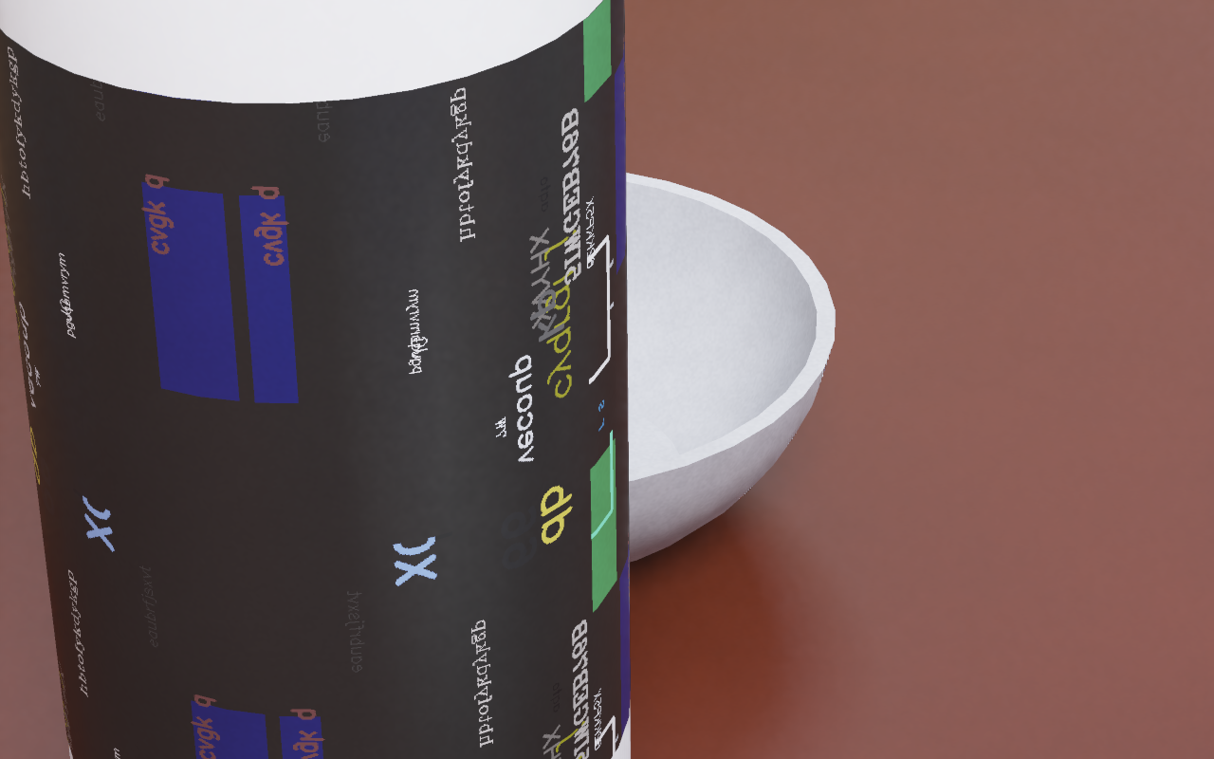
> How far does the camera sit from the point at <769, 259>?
Approx. 574 mm
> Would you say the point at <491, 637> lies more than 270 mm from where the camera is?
Yes
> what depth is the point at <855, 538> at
Approx. 561 mm
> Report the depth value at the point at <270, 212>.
Approx. 377 mm
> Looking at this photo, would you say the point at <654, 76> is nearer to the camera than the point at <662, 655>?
No
